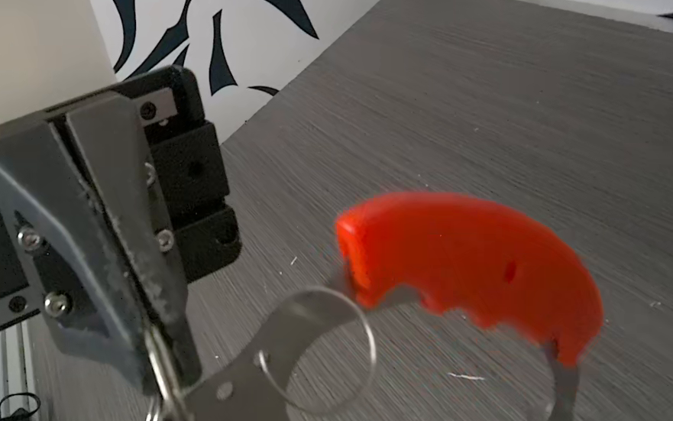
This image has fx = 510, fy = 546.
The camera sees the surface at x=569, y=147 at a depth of 516 millimeters.
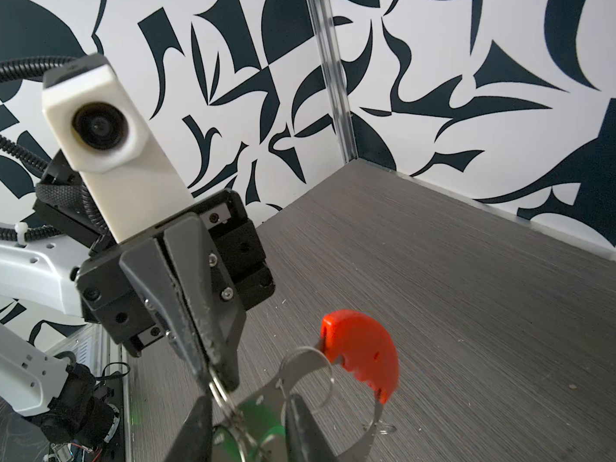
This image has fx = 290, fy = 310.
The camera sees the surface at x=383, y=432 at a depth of 371 millimeters.
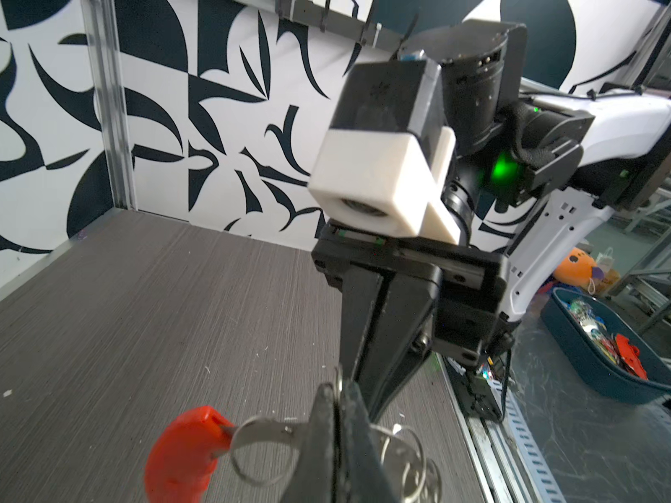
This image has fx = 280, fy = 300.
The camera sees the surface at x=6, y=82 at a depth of 394 millimeters.
